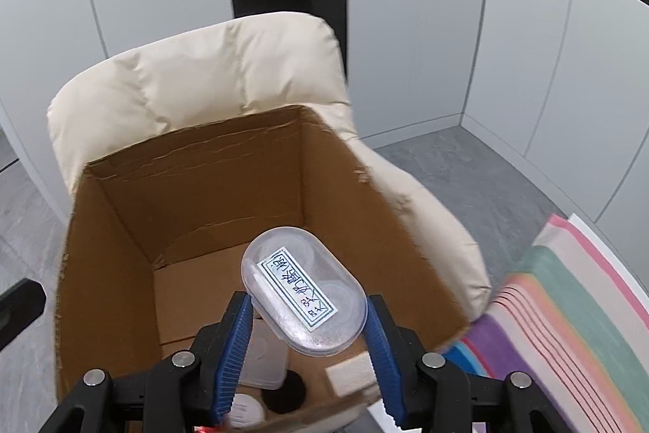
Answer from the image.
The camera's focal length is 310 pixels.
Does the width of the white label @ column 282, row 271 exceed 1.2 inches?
no

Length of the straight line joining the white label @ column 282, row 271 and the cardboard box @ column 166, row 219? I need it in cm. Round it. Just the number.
33

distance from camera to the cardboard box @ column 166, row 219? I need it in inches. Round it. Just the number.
16

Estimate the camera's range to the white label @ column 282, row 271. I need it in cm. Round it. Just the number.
12

